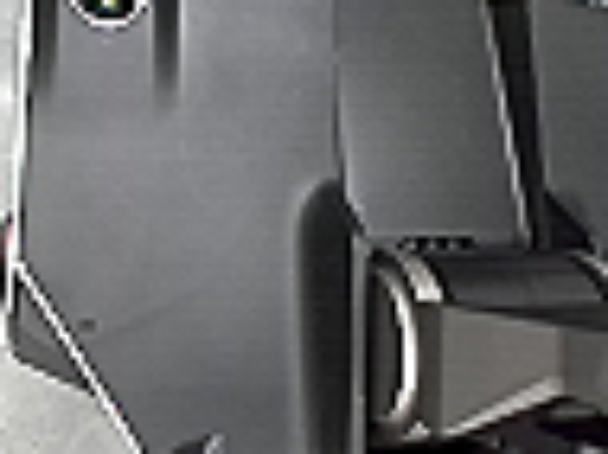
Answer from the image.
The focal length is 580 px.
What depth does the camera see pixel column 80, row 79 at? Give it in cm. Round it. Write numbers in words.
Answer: forty centimetres
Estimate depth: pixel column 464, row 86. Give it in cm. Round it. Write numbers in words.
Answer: fifty-four centimetres
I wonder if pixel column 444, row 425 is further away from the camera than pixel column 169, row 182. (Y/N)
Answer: N
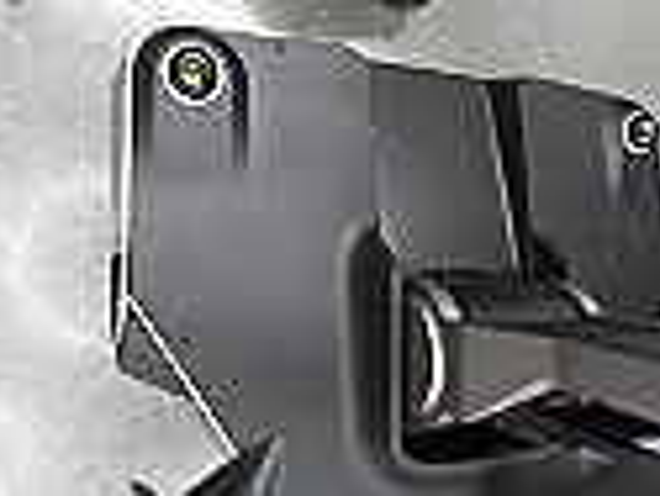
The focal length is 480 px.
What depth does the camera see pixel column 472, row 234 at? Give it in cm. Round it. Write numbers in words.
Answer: fifty-four centimetres
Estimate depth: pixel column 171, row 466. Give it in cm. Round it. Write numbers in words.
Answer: seventy-one centimetres
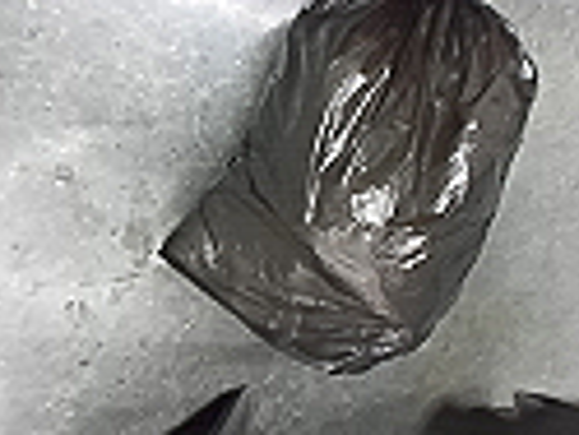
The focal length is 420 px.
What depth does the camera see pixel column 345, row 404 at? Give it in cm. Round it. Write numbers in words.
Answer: fifty-eight centimetres
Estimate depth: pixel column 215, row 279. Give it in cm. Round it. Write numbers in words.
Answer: thirty-four centimetres
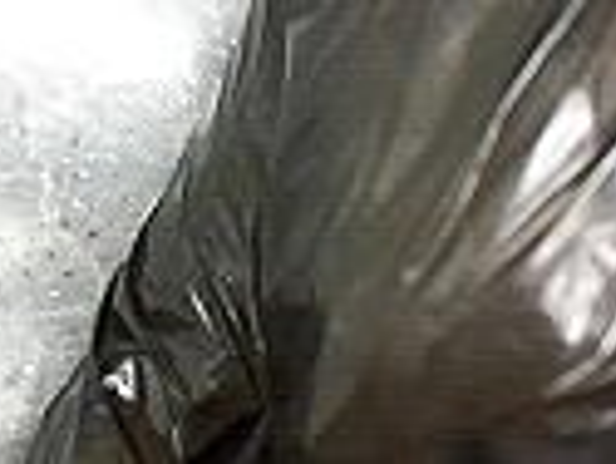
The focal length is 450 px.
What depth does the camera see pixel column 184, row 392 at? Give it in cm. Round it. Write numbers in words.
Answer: fourteen centimetres
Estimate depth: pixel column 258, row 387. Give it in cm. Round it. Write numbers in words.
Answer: thirteen centimetres
